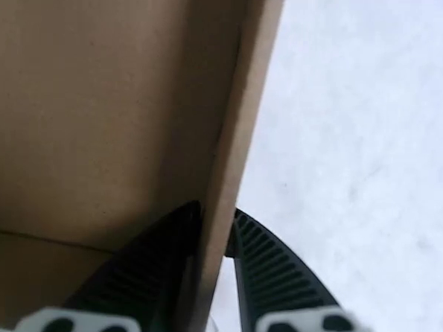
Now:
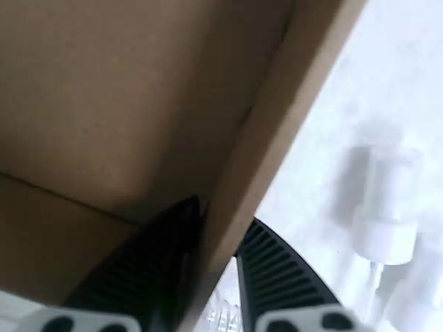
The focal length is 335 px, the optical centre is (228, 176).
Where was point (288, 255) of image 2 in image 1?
on the gripper
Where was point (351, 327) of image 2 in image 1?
on the gripper
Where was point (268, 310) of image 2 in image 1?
on the gripper
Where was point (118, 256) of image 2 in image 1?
on the gripper
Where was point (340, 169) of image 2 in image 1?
hidden
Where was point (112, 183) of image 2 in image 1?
hidden
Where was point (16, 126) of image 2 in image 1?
out of view
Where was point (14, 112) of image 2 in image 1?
out of view
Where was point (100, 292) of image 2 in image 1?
on the gripper
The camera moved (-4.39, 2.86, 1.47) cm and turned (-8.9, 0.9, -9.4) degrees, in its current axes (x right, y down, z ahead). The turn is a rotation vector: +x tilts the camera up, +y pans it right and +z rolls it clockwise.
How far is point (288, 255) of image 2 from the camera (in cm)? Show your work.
Same point in image 1: it moves with the camera, so can't triangulate
Depth: about 10.8 cm
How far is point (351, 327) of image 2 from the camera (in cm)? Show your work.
Same point in image 1: it moves with the camera, so can't triangulate
Depth: about 7.9 cm
